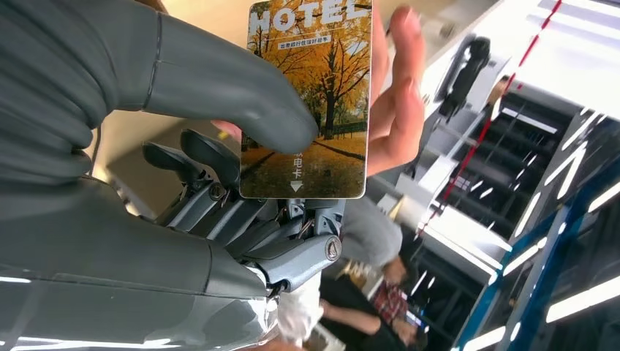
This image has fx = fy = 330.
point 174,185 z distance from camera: 0.50 m.
